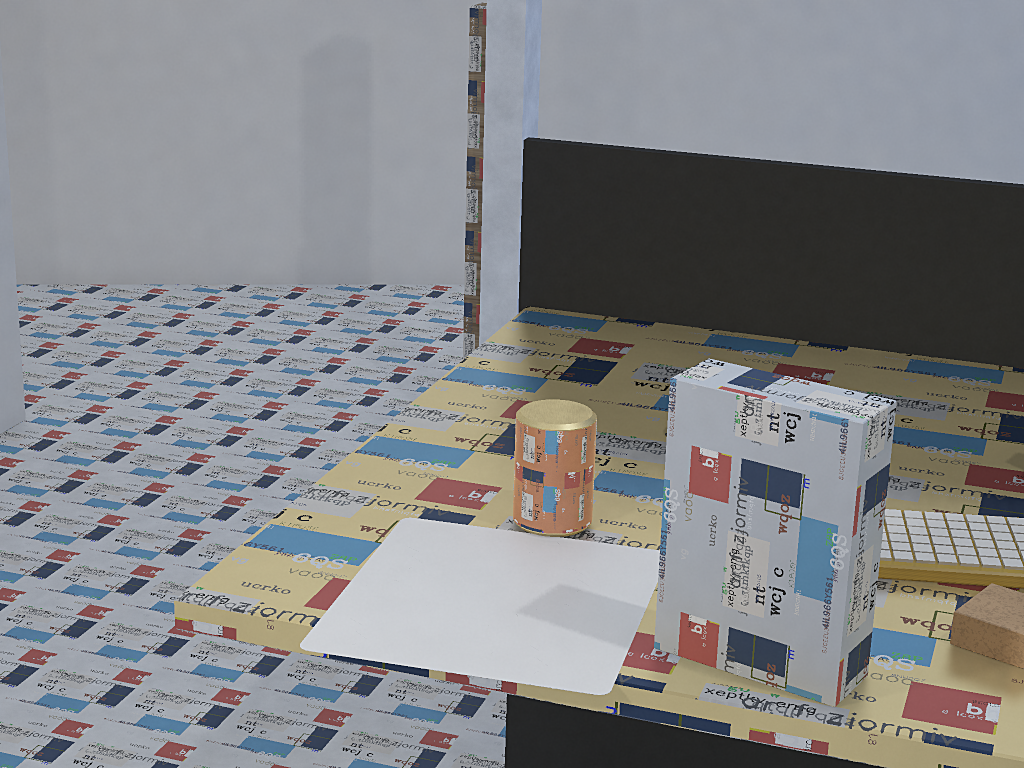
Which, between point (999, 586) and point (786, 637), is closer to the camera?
point (786, 637)

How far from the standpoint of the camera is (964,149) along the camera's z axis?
5.142 metres

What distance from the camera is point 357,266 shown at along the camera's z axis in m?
5.081

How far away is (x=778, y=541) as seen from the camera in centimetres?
132.6

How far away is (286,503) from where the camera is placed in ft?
11.757

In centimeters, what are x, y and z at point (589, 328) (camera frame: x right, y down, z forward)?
(9.8, -7.0, 222.4)

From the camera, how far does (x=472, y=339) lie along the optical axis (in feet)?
12.409

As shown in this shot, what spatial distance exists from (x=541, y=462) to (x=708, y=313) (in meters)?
0.694

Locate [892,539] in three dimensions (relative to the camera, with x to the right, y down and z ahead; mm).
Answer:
(343, 140, 1592)

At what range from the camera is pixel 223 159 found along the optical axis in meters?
4.941

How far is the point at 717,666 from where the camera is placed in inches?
54.62

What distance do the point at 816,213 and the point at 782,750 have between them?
741 millimetres

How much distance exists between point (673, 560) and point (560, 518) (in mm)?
238

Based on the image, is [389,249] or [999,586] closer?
[999,586]

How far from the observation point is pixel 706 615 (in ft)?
4.529

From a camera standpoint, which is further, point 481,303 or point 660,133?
point 660,133

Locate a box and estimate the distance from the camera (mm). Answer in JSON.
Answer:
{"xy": [772, 527], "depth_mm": 1326}

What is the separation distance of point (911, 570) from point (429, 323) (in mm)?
3284
